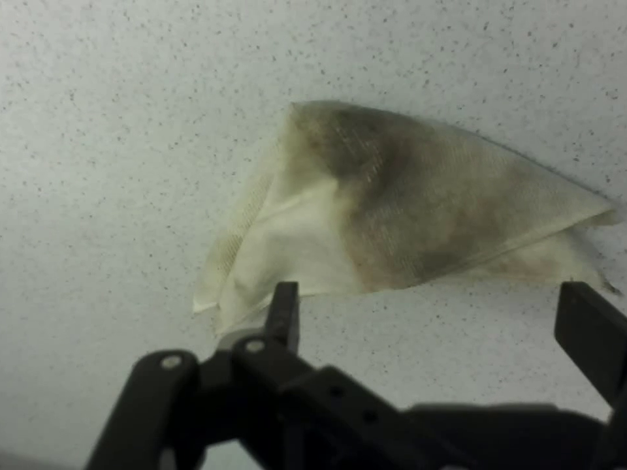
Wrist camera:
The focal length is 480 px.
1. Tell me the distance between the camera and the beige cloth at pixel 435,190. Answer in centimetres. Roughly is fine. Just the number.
24
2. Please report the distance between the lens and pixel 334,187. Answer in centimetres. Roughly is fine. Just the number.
25
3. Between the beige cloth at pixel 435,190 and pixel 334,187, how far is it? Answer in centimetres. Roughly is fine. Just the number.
5
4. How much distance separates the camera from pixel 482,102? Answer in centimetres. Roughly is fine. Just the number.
25
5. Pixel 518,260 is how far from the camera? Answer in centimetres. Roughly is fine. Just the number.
26
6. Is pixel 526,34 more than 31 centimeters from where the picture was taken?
no
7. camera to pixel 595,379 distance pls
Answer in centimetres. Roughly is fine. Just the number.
13
